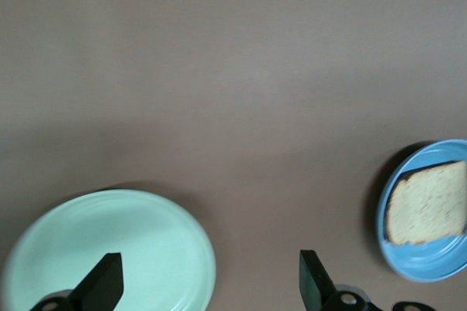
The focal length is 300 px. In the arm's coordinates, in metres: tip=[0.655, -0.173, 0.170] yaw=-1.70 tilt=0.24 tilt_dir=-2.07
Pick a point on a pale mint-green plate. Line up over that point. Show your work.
Pale mint-green plate: at (164, 248)
Where the gripper would land: (187, 174)
Gap right in the image ~ -0.029 m
Gap up in the image ~ -0.078 m
Image right, in the arm's axes = (cos(yaw), sin(yaw)) = (cos(-1.70), sin(-1.70)) = (-0.129, -0.992)
Image up, in the arm's axes = (-sin(yaw), cos(yaw)) = (0.992, -0.129)
Move = gap right * image right + gap up * image up = -0.029 * (-0.129, -0.992) + (-0.078) * (0.992, -0.129) = (-0.074, 0.039) m
Target = tip + move = (0.655, -0.173) + (-0.074, 0.039) = (0.581, -0.134) m
Length of the move = sqrt((-0.074)**2 + 0.039**2) = 0.084 m
Lined up already (within 0.02 m)? 0.084 >= 0.02, so no
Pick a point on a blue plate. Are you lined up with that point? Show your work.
Blue plate: at (431, 261)
Where the gripper would land: (187, 174)
Gap right in the image ~ 0.334 m
Gap up in the image ~ -0.152 m
Image right, in the arm's axes = (cos(yaw), sin(yaw)) = (cos(-1.70), sin(-1.70)) = (-0.129, -0.992)
Image up, in the arm's axes = (-sin(yaw), cos(yaw)) = (0.992, -0.129)
Move = gap right * image right + gap up * image up = 0.334 * (-0.129, -0.992) + (-0.152) * (0.992, -0.129) = (-0.194, -0.312) m
Target = tip + move = (0.655, -0.173) + (-0.194, -0.312) = (0.461, -0.485) m
Length of the move = sqrt((-0.194)**2 + (-0.312)**2) = 0.367 m
Lined up (within 0.02 m)? 0.367 >= 0.02, so no
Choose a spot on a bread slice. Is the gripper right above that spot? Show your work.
Bread slice: at (428, 200)
Where the gripper would land: (187, 174)
Gap right in the image ~ 0.322 m
Gap up in the image ~ -0.060 m
Image right, in the arm's axes = (cos(yaw), sin(yaw)) = (cos(-1.70), sin(-1.70)) = (-0.129, -0.992)
Image up, in the arm's axes = (-sin(yaw), cos(yaw)) = (0.992, -0.129)
Move = gap right * image right + gap up * image up = 0.322 * (-0.129, -0.992) + (-0.060) * (0.992, -0.129) = (-0.101, -0.312) m
Target = tip + move = (0.655, -0.173) + (-0.101, -0.312) = (0.554, -0.485) m
Length of the move = sqrt((-0.101)**2 + (-0.312)**2) = 0.328 m
Lined up (within 0.02 m)? 0.328 >= 0.02, so no
